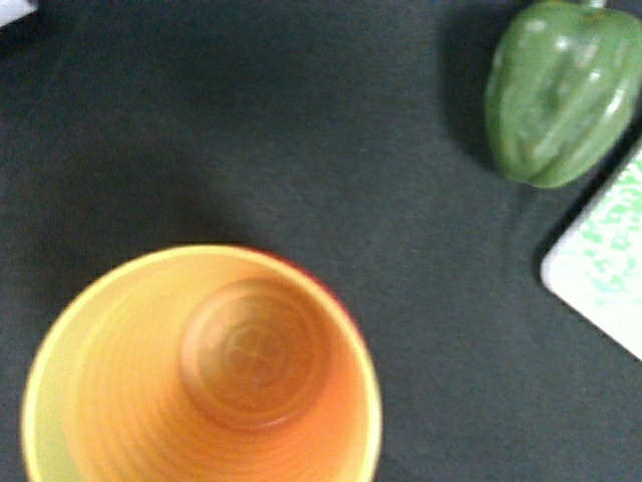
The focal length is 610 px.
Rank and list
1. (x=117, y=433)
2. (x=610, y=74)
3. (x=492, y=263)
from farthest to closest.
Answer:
(x=492, y=263) → (x=610, y=74) → (x=117, y=433)

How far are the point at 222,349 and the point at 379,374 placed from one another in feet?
0.199

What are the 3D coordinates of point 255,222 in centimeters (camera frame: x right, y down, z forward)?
(-2.6, -0.8, 23.4)

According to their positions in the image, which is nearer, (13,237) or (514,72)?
(514,72)

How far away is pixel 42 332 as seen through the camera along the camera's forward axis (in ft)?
0.777

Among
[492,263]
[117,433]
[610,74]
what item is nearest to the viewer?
[117,433]

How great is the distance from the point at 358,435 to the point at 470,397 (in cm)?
9.5

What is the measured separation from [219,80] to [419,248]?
0.100 metres

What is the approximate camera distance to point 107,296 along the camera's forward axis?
0.475ft

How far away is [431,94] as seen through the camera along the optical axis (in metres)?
0.231

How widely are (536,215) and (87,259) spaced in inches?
6.74

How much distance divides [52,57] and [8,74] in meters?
0.018

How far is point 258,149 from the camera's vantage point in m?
0.234

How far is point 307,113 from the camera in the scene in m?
0.233

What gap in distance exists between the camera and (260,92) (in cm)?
23.3

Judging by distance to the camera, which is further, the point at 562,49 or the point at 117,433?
the point at 562,49

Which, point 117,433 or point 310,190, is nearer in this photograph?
point 117,433

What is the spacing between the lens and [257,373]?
216mm

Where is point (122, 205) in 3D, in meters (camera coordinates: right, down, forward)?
(-0.077, -0.014, 0.236)

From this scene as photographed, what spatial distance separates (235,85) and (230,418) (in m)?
0.123

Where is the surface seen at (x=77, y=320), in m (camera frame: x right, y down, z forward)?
(-0.056, 0.018, 0.140)

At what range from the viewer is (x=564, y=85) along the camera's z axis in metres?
0.191

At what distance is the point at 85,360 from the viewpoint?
0.502 ft
